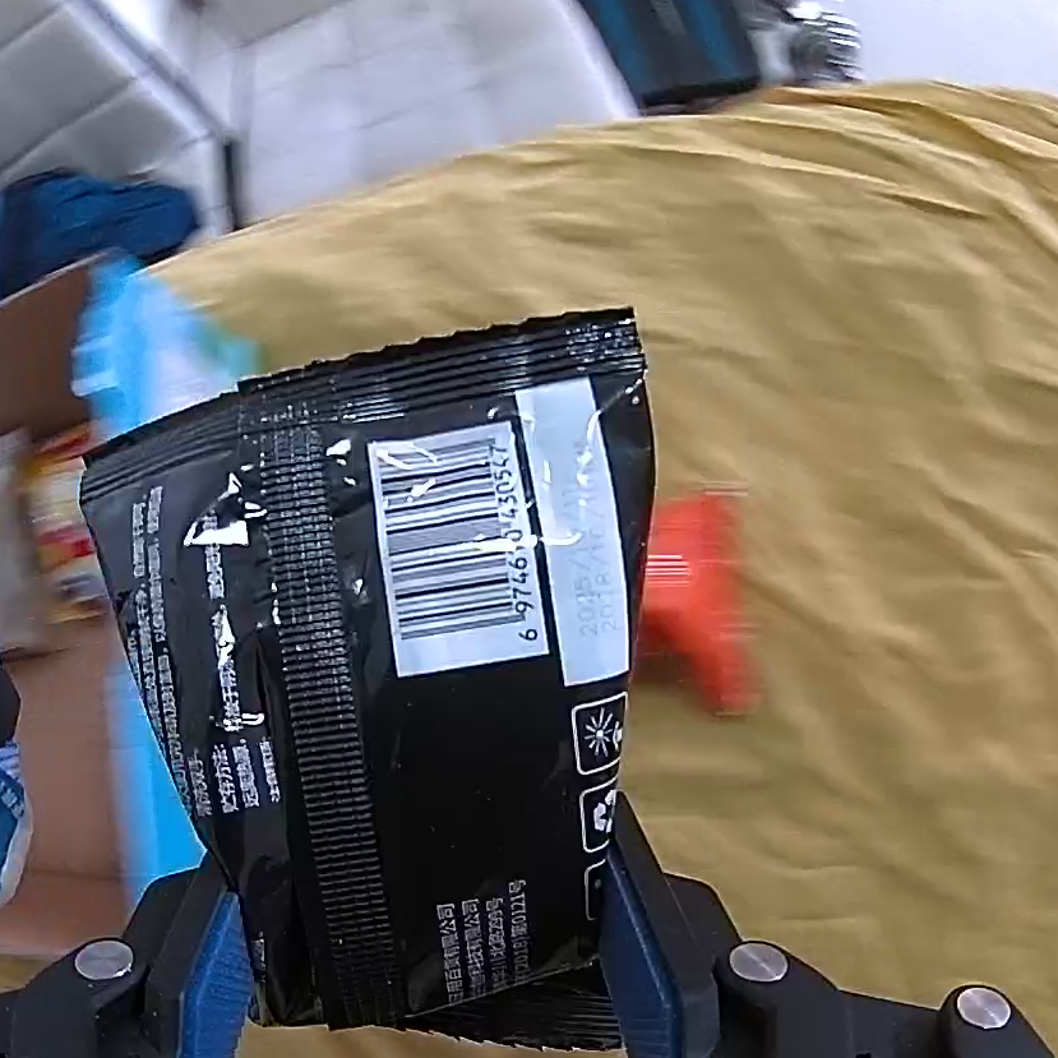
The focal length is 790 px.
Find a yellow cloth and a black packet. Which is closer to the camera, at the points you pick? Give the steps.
Yellow cloth: pixel (1040, 752), depth ≈ 22.7 cm
Black packet: pixel (380, 677), depth ≈ 9.9 cm
Depths: 9.9 < 22.7
Answer: black packet
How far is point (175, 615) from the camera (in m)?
0.10
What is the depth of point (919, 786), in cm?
24.6
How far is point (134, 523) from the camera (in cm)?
9.7
